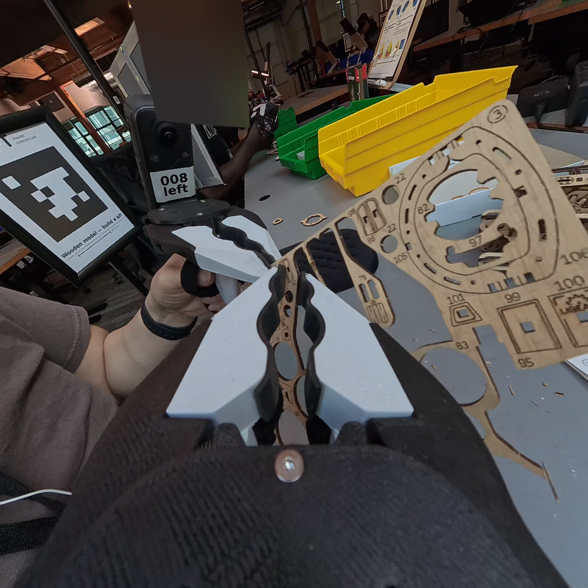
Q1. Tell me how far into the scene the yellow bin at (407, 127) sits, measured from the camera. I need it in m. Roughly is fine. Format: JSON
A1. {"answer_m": 0.41}

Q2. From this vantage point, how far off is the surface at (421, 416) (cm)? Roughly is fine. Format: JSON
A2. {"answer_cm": 6}

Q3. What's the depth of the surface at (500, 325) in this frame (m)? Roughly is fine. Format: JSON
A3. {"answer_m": 0.09}

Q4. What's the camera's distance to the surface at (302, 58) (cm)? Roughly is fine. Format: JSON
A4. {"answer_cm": 488}

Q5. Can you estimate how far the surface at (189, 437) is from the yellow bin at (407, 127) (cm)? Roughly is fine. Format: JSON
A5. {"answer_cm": 52}

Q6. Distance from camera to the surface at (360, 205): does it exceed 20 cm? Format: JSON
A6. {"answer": false}

